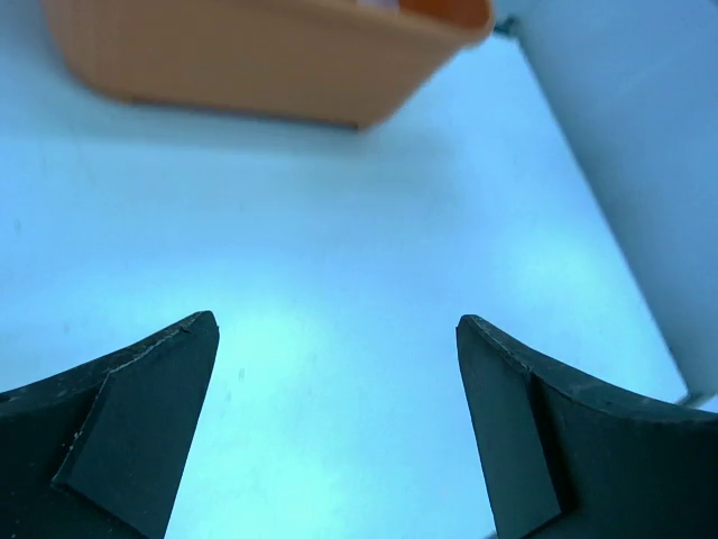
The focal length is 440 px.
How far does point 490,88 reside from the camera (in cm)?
66.6

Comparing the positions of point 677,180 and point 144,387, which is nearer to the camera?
point 144,387

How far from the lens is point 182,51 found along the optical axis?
1.096 feet

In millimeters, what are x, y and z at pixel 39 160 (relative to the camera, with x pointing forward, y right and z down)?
(322, -230, -84)

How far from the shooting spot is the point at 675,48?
2.176ft

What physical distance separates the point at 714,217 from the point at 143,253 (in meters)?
0.772

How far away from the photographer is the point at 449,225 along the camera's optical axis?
51.3cm

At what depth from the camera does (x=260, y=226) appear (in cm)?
39.3

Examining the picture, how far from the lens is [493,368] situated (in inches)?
4.39

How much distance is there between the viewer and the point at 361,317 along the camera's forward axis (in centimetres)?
41.1

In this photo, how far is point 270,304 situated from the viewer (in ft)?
1.219

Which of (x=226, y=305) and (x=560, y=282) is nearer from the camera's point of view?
(x=226, y=305)

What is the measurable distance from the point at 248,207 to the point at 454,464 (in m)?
0.301

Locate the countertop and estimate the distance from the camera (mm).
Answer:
(337, 225), 434 mm

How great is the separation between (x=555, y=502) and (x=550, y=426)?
0.013m

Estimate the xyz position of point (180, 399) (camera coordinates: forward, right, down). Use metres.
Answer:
(0.121, -0.047, 0.034)

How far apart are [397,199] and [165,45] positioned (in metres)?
0.265

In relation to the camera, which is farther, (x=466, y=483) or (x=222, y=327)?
(x=466, y=483)
